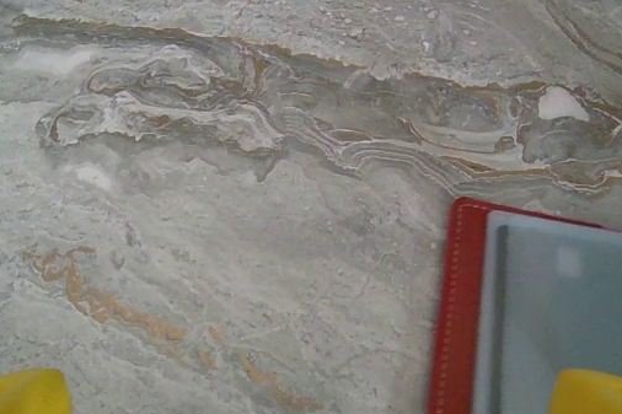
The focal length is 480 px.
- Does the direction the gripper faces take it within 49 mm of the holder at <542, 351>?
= No.
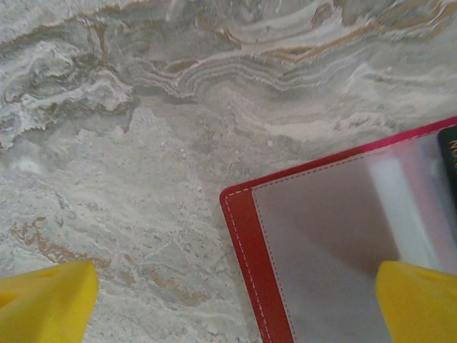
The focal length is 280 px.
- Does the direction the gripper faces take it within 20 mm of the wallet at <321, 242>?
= No.
